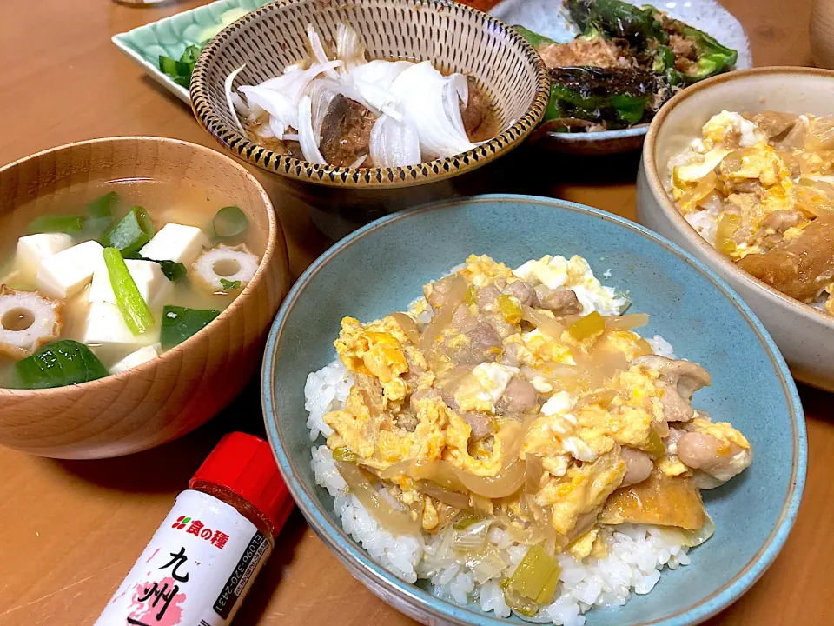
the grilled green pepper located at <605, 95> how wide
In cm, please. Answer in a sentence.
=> The estimated width of the grilled green pepper located at <605, 95> is 3.1 cm.
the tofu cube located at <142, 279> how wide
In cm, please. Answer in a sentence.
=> The estimated width of the tofu cube located at <142, 279> is 2.0 cm.
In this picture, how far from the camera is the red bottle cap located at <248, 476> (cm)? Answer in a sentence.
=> By my estimate, the red bottle cap located at <248, 476> is 25.7 cm from the camera.
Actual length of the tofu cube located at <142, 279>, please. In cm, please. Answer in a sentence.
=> Measured end to end, the tofu cube located at <142, 279> is approximately 3.0 cm.
